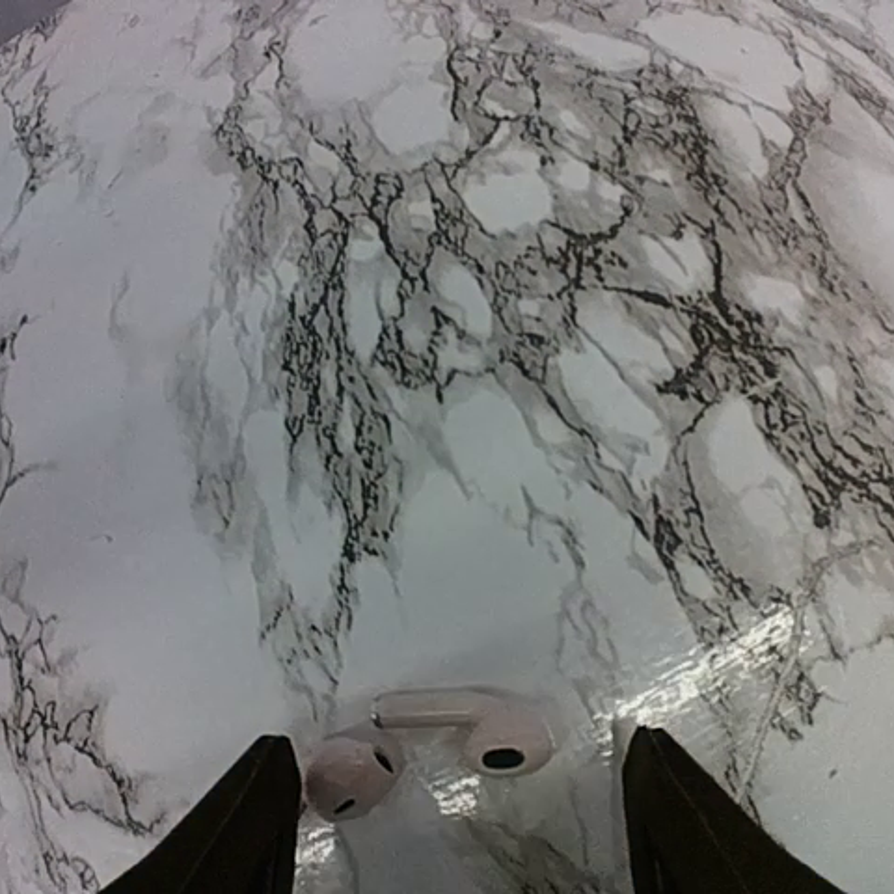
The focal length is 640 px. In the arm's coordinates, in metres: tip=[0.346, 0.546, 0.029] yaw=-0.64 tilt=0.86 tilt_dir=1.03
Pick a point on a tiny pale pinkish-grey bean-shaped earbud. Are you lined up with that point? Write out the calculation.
Tiny pale pinkish-grey bean-shaped earbud: at (354, 768)
Spot straight below the gripper: (470, 762)
Error right in the picture ≈ -0.019 m
Error up in the picture ≈ -0.001 m
Picture right, in the arm's axes = (cos(yaw), sin(yaw)) = (cos(-0.64), sin(-0.64)) = (0.802, -0.597)
Picture up, in the arm's axes = (-sin(yaw), cos(yaw)) = (0.597, 0.802)
Move = error right · picture right + error up · picture up = -0.019 · (0.802, -0.597) + (-0.001) · (0.597, 0.802) = (-0.016, 0.011) m
Target = tip + move = (0.346, 0.546) + (-0.016, 0.011) = (0.330, 0.557) m
Length of the move = √((-0.016)² + 0.011²) = 0.019 m
Lined up (within 0.02 m)? 0.019 < 0.02, so yes
